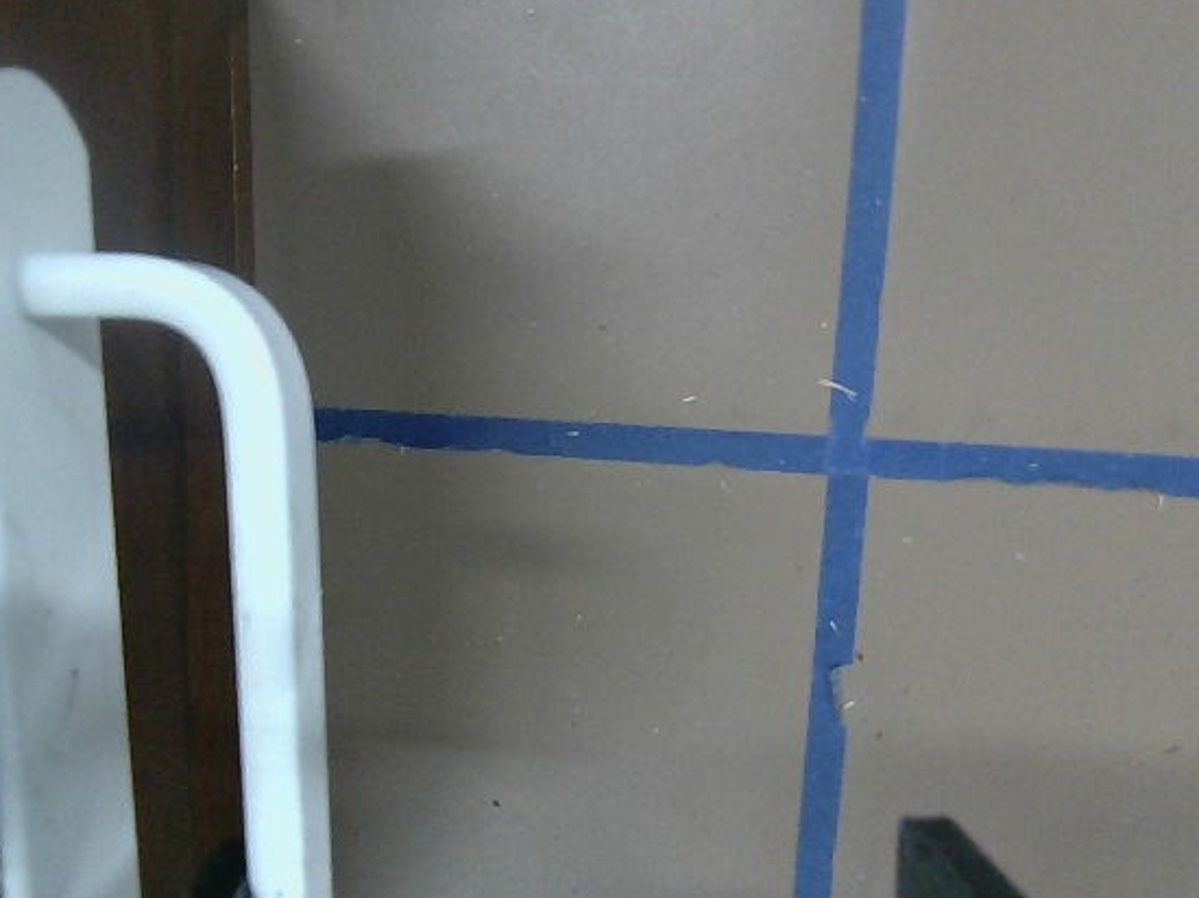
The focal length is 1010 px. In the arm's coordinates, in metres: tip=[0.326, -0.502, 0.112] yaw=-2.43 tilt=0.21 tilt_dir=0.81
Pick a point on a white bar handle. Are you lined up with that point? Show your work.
White bar handle: pixel (271, 607)
Spot straight below the gripper: (640, 642)
Error right in the image ~ -0.037 m
Error up in the image ~ 0.045 m
Image right, in the arm's axes = (cos(yaw), sin(yaw)) = (cos(-2.43), sin(-2.43)) = (-0.757, -0.653)
Image up, in the arm's axes = (-sin(yaw), cos(yaw)) = (0.653, -0.757)
Move = error right * image right + error up * image up = -0.037 * (-0.757, -0.653) + 0.045 * (0.653, -0.757) = (0.057, -0.010) m
Goal = tip + move = (0.326, -0.502) + (0.057, -0.010) = (0.383, -0.512) m
Distance to move = sqrt(0.057**2 + (-0.010)**2) = 0.058 m
Lined up (within 0.02 m)? 0.058 >= 0.02, so no
